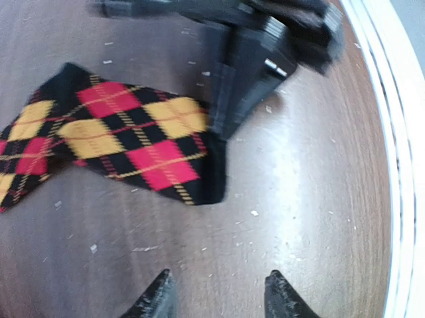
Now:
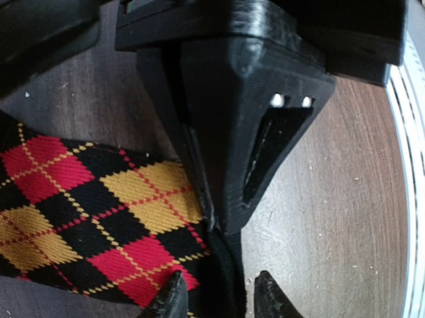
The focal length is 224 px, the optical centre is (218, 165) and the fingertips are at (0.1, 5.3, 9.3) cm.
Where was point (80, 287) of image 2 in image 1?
[114, 173]
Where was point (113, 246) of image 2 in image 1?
[143, 145]
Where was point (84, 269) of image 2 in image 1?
[121, 159]
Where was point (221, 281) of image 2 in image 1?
[213, 176]
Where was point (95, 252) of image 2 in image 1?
[131, 148]
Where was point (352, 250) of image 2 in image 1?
[328, 197]
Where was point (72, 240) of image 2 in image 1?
[117, 139]
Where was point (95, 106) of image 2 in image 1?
[152, 72]
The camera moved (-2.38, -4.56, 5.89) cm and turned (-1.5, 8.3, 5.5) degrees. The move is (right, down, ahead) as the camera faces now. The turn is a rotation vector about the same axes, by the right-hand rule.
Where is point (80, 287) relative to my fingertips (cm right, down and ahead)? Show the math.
In image 1: (114, 173)
Lens distortion: too large to triangulate
Depth by eye: about 8.5 cm
Right of the camera: about -6.8 cm
Down from the camera: about 6.0 cm
Offset = (right, down, depth) - fingertips = (-6.8, 6.0, 8.5) - (0.1, 5.3, 9.3) = (-6.9, 0.7, -0.8) cm
Between the fingers? no
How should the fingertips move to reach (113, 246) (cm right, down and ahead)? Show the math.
In image 1: (143, 145)
Lens distortion: too large to triangulate
Depth by eye: about 9.1 cm
Right of the camera: about -4.8 cm
Down from the camera: about 3.7 cm
Offset = (right, down, depth) - fingertips = (-4.8, 3.7, 9.1) - (0.1, 5.3, 9.3) = (-4.9, -1.6, -0.2) cm
Between the fingers? maybe
